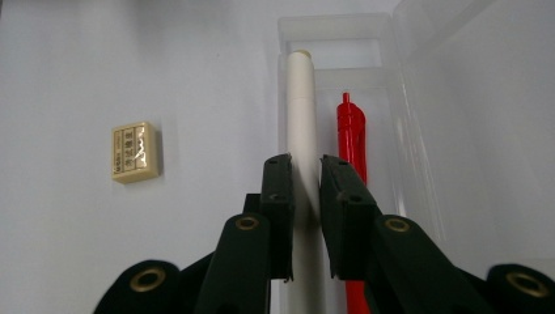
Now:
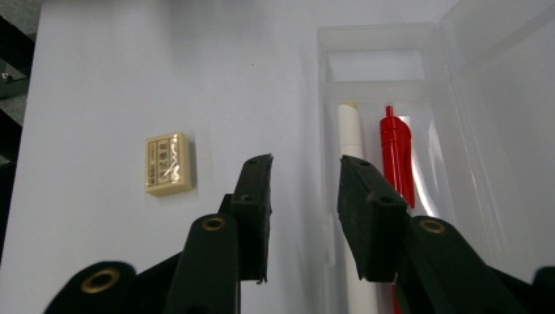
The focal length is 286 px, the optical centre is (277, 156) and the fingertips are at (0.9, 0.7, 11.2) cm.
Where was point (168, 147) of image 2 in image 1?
[134, 136]
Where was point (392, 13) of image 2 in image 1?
[351, 4]
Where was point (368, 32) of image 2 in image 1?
[327, 21]
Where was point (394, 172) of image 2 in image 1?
[348, 156]
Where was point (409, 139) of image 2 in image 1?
[363, 123]
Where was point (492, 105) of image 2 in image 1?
[441, 91]
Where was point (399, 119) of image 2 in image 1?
[355, 105]
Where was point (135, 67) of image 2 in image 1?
[101, 59]
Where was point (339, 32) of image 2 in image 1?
[298, 22]
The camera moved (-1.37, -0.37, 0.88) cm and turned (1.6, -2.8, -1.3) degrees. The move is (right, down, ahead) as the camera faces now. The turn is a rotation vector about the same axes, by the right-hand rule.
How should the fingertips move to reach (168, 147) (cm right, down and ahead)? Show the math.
Match in image 1: (134, 136)
Lens distortion: small, but the shift is too small to rely on once the turn is undone
Estimated depth ≈ 16.1 cm
Right of the camera = (x − centre x) × depth ÷ focal length = (168 − 277) × 16.1 ÷ 286 = -6.1 cm
Down from the camera = (y − centre y) × depth ÷ focal length = (147 − 156) × 16.1 ÷ 286 = -0.5 cm
From the fingertips = (right, down, depth) − fingertips = (-6.1, -0.5, 16.1) − (0.9, 0.7, 11.2) = (-7.0, -1.2, 4.9) cm
Between the fingers? no
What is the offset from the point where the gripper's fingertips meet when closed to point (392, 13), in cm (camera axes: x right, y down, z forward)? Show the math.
Match in image 1: (351, 4)
Lens distortion: small
Corrected for the turn = (351, 4) rotated by (-1.6, 2.8, 1.3) degrees = (368, 14)
Shift in x = 368 − 392 = -24 px
Pixels from centre = 368 − 277 = 91 px
Depth = (focal length × move right − pixels from centre × move ahead) ÷ shift = (286 × (-1.37) − 91 × 0.88) ÷ (-24) = (-391.82 − 80.08) ÷ (-24) = -471.9 ÷ (-24) = 19.7 cm
Right of the camera ≈ 8.0 cm
Down from the camera ≈ -10.0 cm
From the fingertips = (right, down, depth) − fingertips = (8.0, -10.0, 19.7) − (0.9, 0.7, 11.2) = (7.1, -10.7, 8.5) cm
Between the fingers? no
